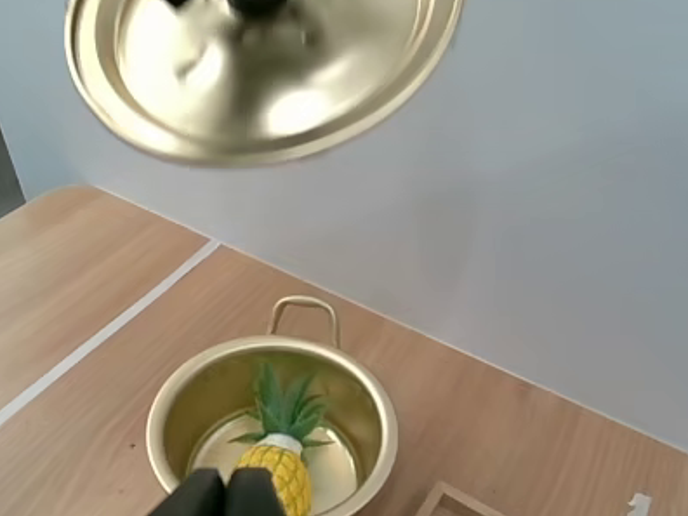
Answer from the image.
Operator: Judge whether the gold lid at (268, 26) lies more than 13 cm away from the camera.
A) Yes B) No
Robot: A
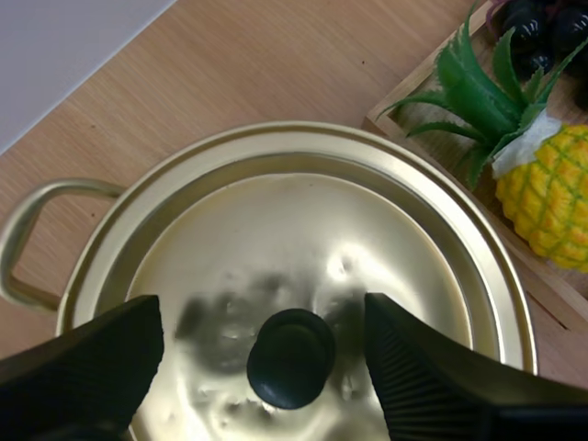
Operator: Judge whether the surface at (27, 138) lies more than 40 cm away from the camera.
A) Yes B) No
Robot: B
